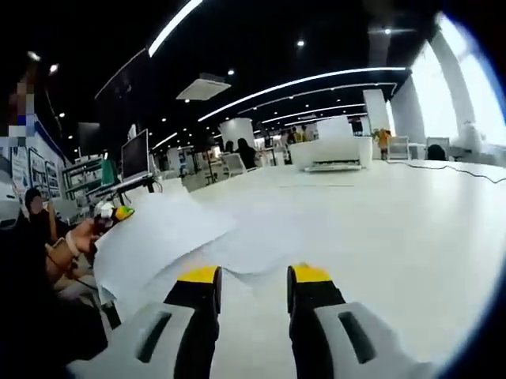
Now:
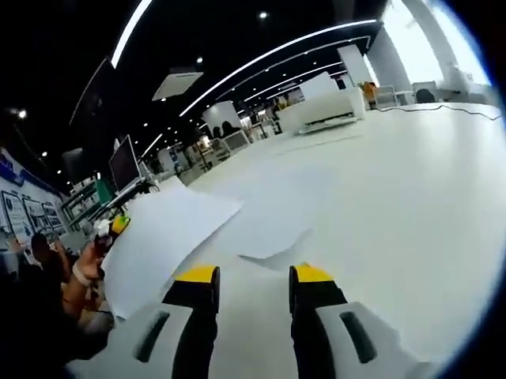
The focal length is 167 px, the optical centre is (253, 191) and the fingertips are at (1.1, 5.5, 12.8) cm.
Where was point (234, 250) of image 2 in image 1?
[223, 261]
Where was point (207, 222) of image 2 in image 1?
[202, 232]
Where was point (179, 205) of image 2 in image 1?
[180, 212]
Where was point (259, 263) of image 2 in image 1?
[238, 277]
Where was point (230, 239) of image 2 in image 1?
[220, 253]
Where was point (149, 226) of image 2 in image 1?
[149, 222]
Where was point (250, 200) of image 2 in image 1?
[244, 225]
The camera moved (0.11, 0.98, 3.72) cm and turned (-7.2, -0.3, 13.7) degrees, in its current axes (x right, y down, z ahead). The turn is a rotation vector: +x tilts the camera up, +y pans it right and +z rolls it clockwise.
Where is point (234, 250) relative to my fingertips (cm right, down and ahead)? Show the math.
In image 1: (223, 261)
Lens distortion: small
With the camera's turn undone = (223, 261) rotated by (7.2, 0.3, -13.7) degrees = (239, 242)
Shift in y = 242 - 250 = -8 px, too small to triangulate
Depth ~ 18.6 cm
Right of the camera ~ -2.2 cm
Down from the camera ~ 6.9 cm
From the fingertips = (right, down, depth) - fingertips = (-2.2, 6.9, 18.6) - (1.1, 5.5, 12.8) = (-3.3, 1.4, 5.8) cm
Is that point where the fingertips would close? no
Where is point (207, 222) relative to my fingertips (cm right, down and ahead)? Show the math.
In image 1: (202, 232)
Lens distortion: small
With the camera's turn undone = (202, 232) rotated by (7.2, 0.3, -13.7) degrees = (213, 221)
Shift in x = 213 - 207 = 6 px, too small to triangulate
Depth ~ 28.1 cm
Right of the camera ~ -8.0 cm
Down from the camera ~ 5.3 cm
From the fingertips = (right, down, depth) - fingertips = (-8.0, 5.3, 28.1) - (1.1, 5.5, 12.8) = (-9.1, -0.2, 15.3) cm
Is that point where the fingertips would close? no
